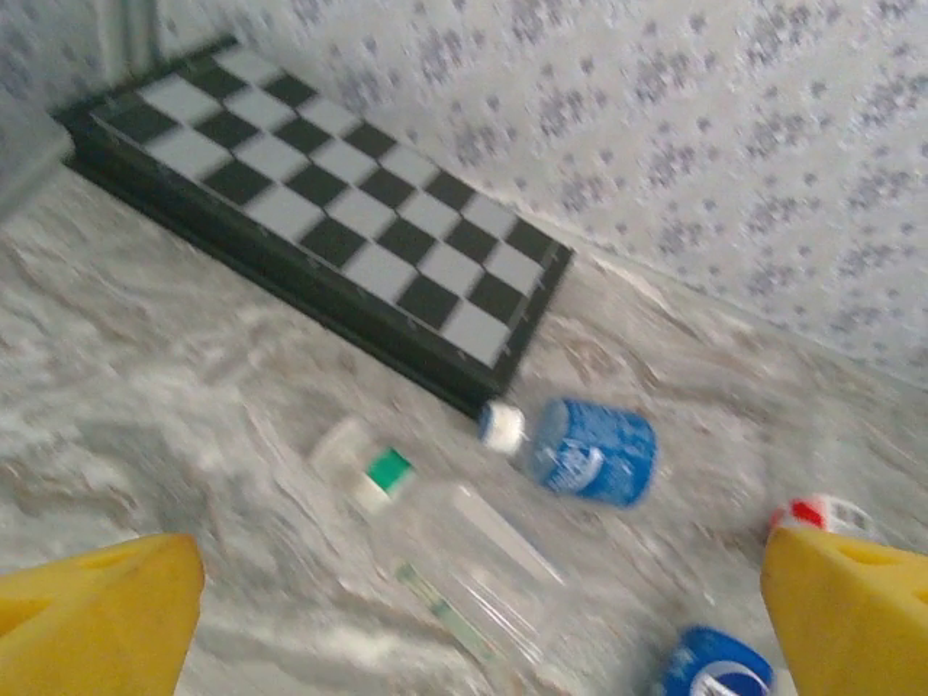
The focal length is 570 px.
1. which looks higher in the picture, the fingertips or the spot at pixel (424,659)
the fingertips
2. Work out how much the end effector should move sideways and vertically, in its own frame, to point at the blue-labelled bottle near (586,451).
right by 6.9 centimetres; down by 14.3 centimetres
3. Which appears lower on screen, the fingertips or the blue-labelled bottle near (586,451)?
the fingertips
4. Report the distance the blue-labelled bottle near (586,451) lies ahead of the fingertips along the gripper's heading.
23.0 centimetres
